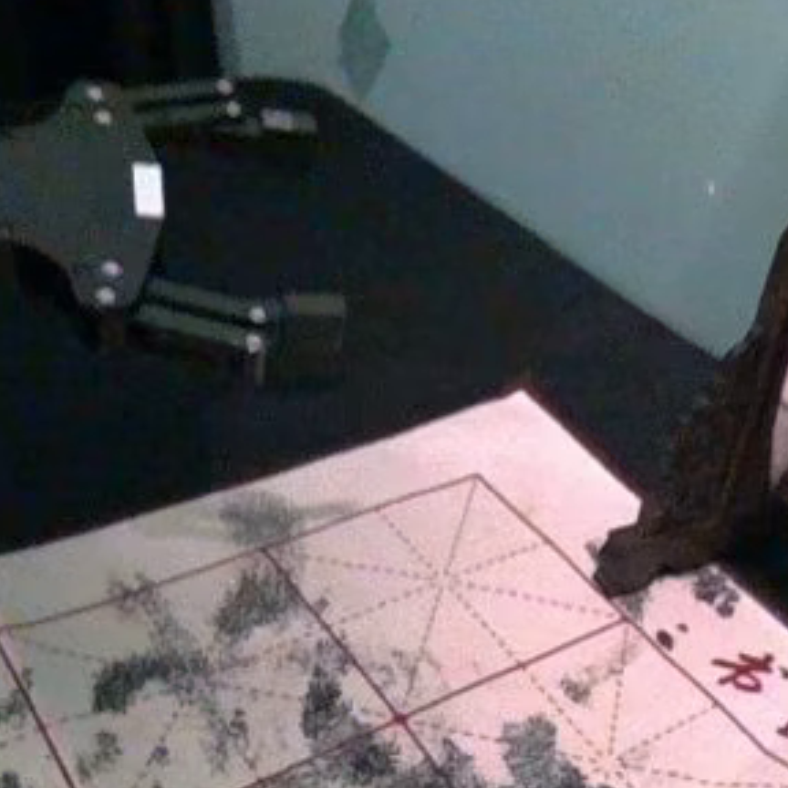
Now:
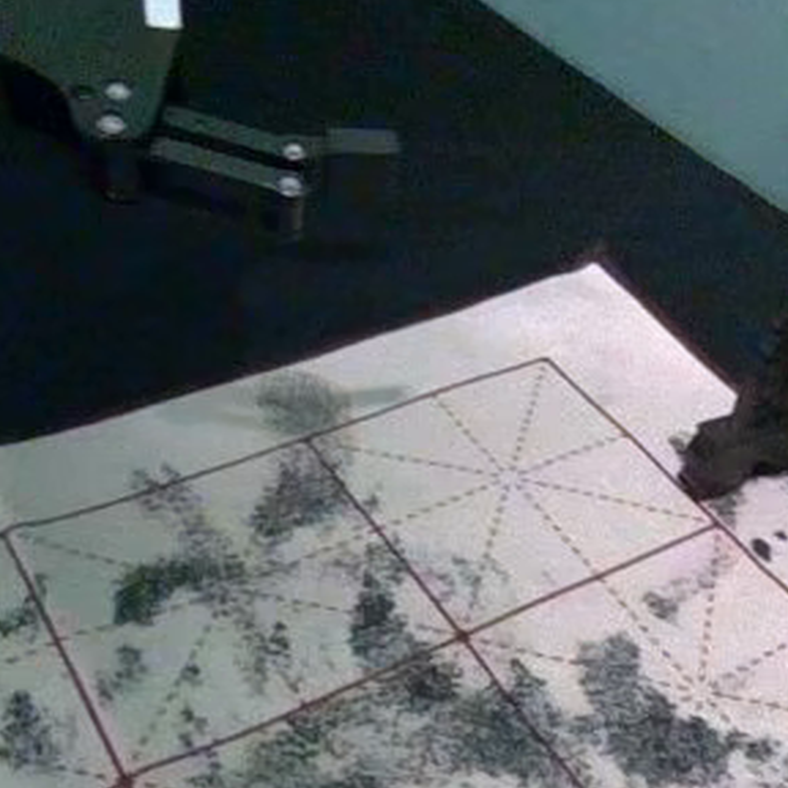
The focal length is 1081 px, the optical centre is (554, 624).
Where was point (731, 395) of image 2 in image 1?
[637, 506]
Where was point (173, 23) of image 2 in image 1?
[157, 211]
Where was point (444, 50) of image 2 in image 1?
[390, 203]
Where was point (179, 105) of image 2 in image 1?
[160, 277]
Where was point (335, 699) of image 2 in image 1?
[287, 774]
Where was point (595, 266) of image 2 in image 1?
[521, 394]
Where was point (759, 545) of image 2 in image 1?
[662, 636]
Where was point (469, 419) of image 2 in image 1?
[408, 530]
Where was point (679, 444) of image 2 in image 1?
[593, 549]
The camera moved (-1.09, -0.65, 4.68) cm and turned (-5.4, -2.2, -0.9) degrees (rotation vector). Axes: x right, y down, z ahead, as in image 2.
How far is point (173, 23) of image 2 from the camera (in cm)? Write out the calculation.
In image 1: (157, 211)
Lens distortion: too large to triangulate
Depth ≈ 25.7 cm
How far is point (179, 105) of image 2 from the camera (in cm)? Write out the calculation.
In image 1: (160, 277)
Lens distortion: small
With the camera's turn undone = (160, 277) rotated by (5.4, 2.2, 0.9) degrees = (200, 160)
Parallax in y = 160 − 105 = 55 px
Pixels from centre = 160 − 624 = -464 px
Depth = (focal length × move down − pixels from centre × move ahead) / parallax = (1081 × (-0.65) − (-464) × 4.68) / 55 = (-702.65 − (-2171.52)) / 55 = 1468.87 / 55 = 26.7 cm
